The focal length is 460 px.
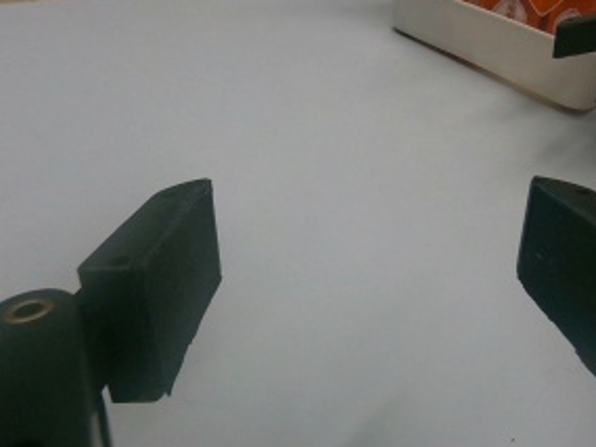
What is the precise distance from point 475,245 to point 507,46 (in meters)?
0.23

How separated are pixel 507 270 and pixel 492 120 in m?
0.17

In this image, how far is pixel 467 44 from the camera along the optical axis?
39.7 cm

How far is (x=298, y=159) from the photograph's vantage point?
267 mm

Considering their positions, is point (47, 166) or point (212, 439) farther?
point (47, 166)

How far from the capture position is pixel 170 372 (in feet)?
0.27

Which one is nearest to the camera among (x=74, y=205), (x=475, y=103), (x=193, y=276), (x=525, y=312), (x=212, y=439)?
(x=193, y=276)

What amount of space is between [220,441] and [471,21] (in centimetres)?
38.2

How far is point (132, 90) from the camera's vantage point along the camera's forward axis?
304 millimetres

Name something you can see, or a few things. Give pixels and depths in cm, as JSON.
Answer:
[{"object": "white box", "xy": [496, 44], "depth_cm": 37.5}]

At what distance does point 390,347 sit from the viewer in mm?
178

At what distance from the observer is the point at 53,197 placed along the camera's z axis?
0.22 meters

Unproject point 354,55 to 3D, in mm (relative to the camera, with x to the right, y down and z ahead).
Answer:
(50, -148, 397)

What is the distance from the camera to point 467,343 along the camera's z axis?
0.18 m

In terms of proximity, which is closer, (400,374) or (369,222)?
(400,374)

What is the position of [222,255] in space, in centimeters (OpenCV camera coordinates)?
(-3.3, 1.4, 20.5)

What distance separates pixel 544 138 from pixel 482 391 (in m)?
0.24

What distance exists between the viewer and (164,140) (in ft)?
0.88
